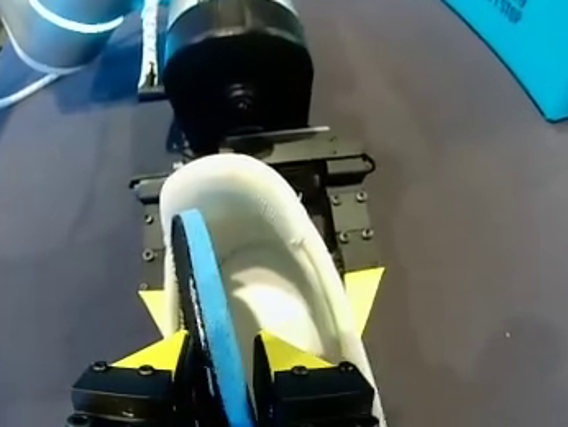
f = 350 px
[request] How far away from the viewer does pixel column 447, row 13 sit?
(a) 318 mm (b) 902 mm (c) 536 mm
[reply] (a) 318 mm
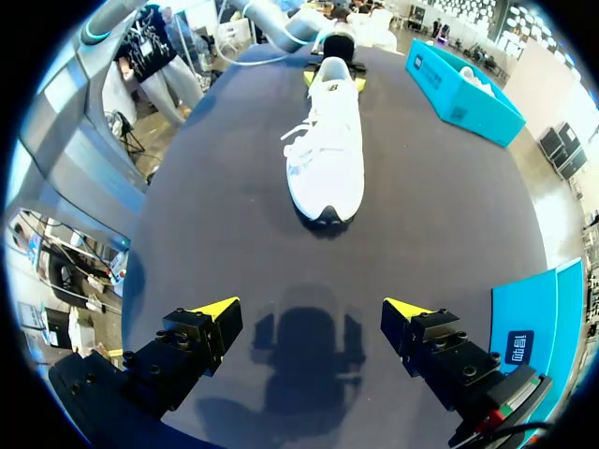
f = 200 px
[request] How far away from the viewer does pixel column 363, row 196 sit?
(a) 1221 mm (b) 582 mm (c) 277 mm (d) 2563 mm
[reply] (c) 277 mm
